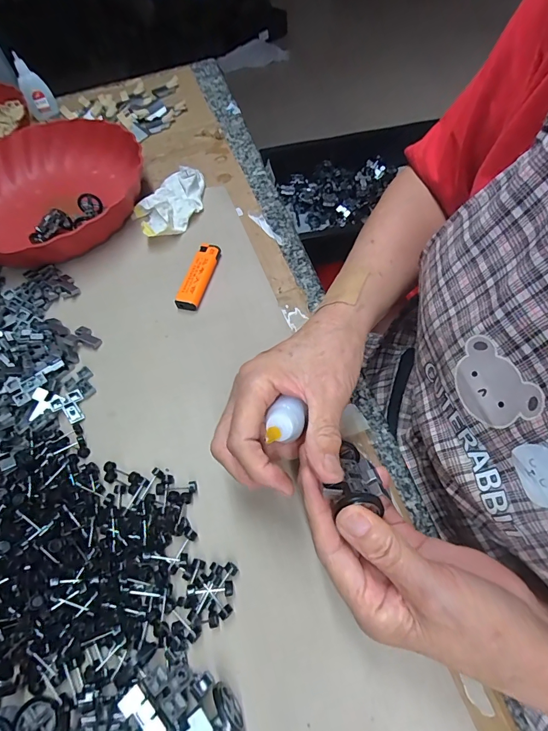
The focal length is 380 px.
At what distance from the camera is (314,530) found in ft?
0.691

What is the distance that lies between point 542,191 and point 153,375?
30.9 cm

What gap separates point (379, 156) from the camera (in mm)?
839

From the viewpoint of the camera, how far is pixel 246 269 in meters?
0.407

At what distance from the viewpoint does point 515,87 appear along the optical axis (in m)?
0.233

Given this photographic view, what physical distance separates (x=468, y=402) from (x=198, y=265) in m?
0.288

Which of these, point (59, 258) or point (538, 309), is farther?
point (59, 258)

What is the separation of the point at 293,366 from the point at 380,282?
0.110 meters

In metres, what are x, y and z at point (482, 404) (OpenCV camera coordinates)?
(0.118, 0.022, 0.219)

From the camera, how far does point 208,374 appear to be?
1.138 ft

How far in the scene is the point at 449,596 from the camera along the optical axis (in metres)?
0.181

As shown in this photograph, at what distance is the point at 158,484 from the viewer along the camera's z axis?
0.944ft

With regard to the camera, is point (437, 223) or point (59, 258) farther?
point (59, 258)

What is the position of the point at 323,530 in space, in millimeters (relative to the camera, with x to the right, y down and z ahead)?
(27, 90, 209)

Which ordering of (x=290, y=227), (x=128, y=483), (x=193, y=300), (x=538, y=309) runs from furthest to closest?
(x=290, y=227)
(x=193, y=300)
(x=128, y=483)
(x=538, y=309)

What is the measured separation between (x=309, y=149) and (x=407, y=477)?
745 mm

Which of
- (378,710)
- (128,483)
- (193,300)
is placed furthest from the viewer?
(193,300)

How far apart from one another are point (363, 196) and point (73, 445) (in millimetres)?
704

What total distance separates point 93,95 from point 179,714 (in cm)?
83.5

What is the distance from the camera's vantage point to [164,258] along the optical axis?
1.396ft

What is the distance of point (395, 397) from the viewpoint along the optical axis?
0.342 m

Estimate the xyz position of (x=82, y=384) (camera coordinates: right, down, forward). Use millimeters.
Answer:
(-177, 17, 347)

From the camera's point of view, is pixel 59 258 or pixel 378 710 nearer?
pixel 378 710
